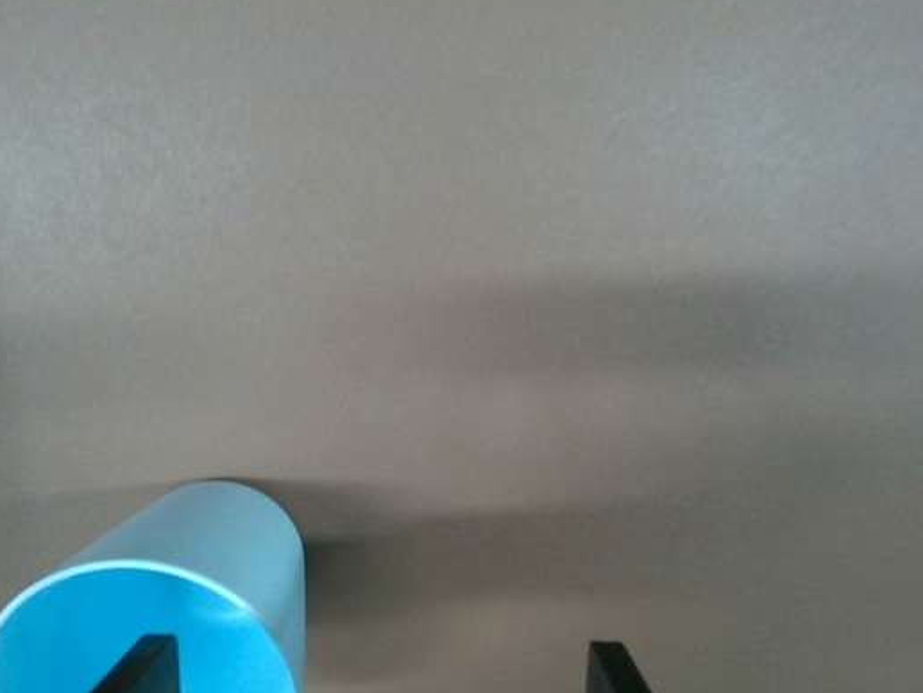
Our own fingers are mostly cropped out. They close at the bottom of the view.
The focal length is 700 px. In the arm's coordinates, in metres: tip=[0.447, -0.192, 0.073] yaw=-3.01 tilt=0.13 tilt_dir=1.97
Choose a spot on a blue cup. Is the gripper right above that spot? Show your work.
Blue cup: pixel (201, 568)
Spot straight below the gripper: (389, 544)
Offset right in the picture: about -0.042 m
Offset up in the picture: about 0.028 m (as if seen from straight overhead; perspective puts the point's pixel below the landing spot)
Picture right, in the arm's axes = (cos(yaw), sin(yaw)) = (cos(-3.01), sin(-3.01)) = (-0.991, -0.131)
Picture up, in the arm's axes = (-sin(yaw), cos(yaw)) = (0.131, -0.991)
Move = offset right * picture right + offset up * picture up = -0.042 * (-0.991, -0.131) + 0.028 * (0.131, -0.991) = (0.045, -0.022) m
Goal = tip + move = (0.447, -0.192) + (0.045, -0.022) = (0.492, -0.214) m
Distance to move = sqrt(0.045^2 + (-0.022)^2) = 0.050 m
Lined up (within 0.02 m)? 0.050 >= 0.02, so no
